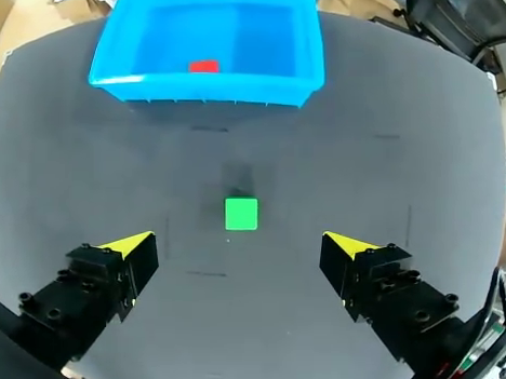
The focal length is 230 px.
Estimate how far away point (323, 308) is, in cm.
21.7
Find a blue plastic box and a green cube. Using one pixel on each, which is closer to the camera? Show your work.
Blue plastic box: pixel (209, 95), depth ≈ 22.7 cm
Green cube: pixel (241, 213), depth ≈ 20.3 cm
Compare the depths: 20.3 < 22.7
Closer to the camera: green cube
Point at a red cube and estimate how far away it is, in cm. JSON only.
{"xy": [204, 66], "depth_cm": 21.6}
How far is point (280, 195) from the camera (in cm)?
23.3
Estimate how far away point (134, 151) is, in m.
0.24
